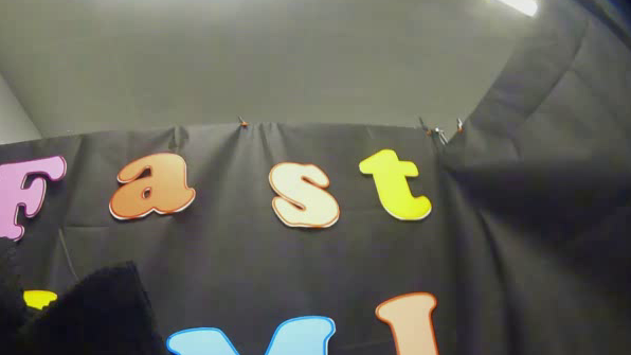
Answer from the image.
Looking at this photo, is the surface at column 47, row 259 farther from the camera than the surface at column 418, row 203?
Nope.
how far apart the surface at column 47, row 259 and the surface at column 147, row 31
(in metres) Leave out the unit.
1.752
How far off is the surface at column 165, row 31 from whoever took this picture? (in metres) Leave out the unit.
1.784
